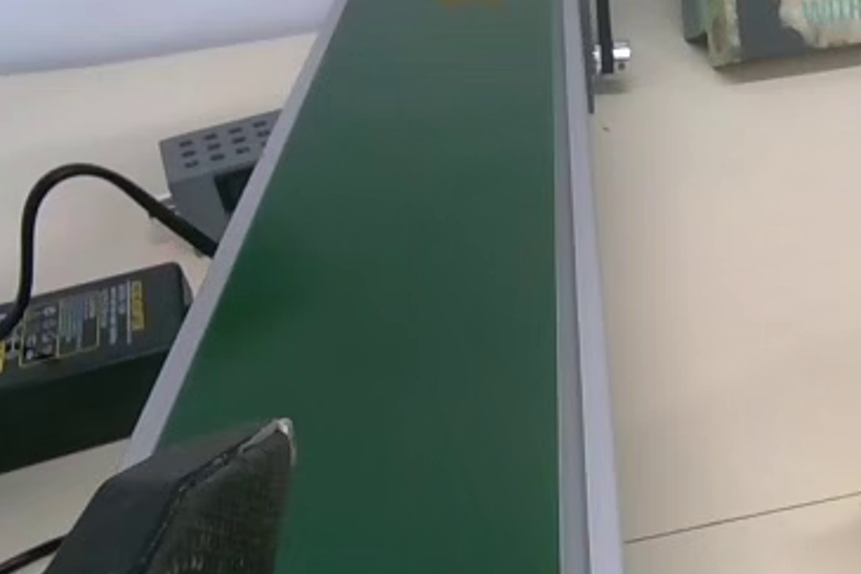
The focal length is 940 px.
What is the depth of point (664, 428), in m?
0.280
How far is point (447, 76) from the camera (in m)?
0.317
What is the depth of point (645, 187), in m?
0.386
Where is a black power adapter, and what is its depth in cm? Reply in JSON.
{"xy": [62, 388], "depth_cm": 29.0}
